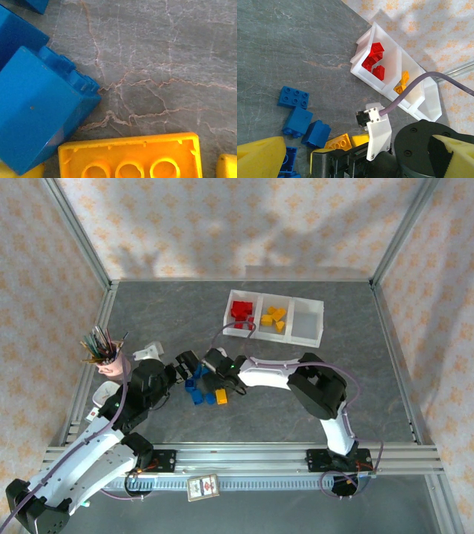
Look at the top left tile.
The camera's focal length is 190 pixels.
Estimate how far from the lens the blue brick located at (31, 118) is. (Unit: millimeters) about 72 millimeters
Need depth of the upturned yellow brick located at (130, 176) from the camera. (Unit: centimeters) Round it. about 9 centimeters
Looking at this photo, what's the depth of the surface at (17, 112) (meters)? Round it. about 0.07 meters
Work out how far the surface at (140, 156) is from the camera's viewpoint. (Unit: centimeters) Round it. about 9 centimeters
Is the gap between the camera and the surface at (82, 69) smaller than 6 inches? yes
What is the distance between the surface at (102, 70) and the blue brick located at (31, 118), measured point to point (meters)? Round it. about 0.04 meters
